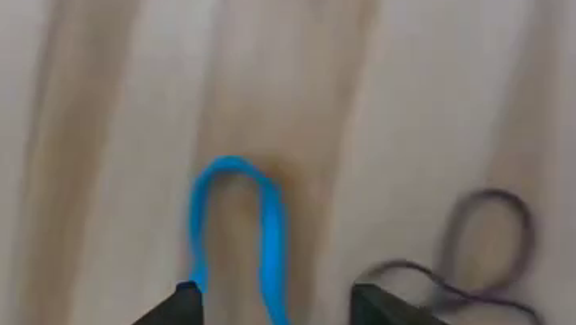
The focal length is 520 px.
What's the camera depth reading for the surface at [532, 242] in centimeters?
About 17.2 cm
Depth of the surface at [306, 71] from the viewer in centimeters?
About 15.1 cm
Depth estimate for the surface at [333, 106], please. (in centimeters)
About 15.3 cm
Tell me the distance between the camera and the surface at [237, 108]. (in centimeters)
About 14.7 cm
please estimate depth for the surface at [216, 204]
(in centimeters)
About 14.8 cm
